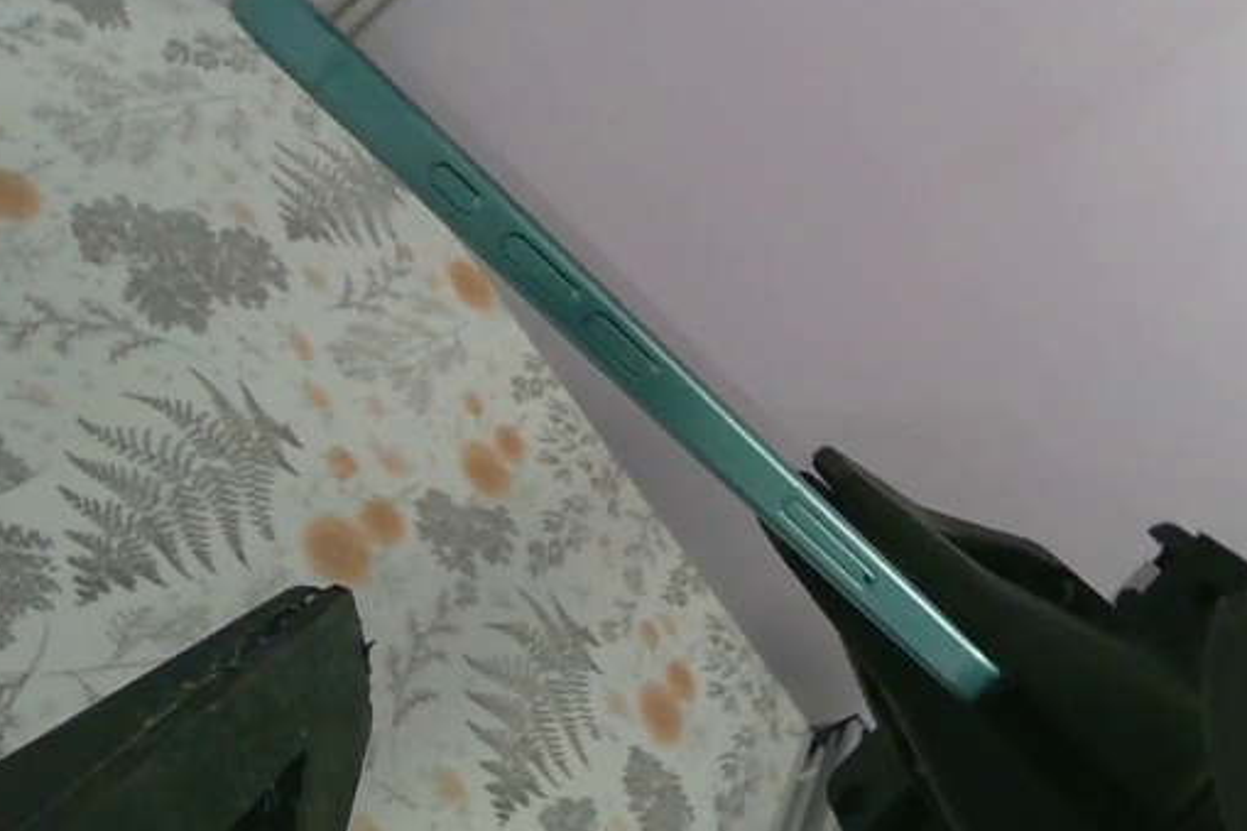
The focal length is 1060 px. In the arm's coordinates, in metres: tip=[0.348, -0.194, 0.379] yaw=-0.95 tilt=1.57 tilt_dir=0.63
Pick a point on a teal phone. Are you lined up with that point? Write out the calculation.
Teal phone: at (312, 52)
Going straight down, the gripper lands: below the image
Gap right in the image ≈ -0.068 m
Gap up in the image ≈ 0.047 m
Image right, in the arm's axes = (cos(yaw), sin(yaw)) = (cos(-0.95), sin(-0.95)) = (0.582, -0.813)
Image up, in the arm's axes = (-sin(yaw), cos(yaw)) = (0.813, 0.582)
Move = gap right * image right + gap up * image up = -0.068 * (0.582, -0.813) + 0.047 * (0.813, 0.582) = (-0.001, 0.083) m
New position = tip + move = (0.348, -0.194) + (-0.001, 0.083) = (0.347, -0.111) m
Distance to move = sqrt((-0.001)^2 + 0.083^2) = 0.083 m
Lined up (within 0.02 m)? 0.083 >= 0.02, so no
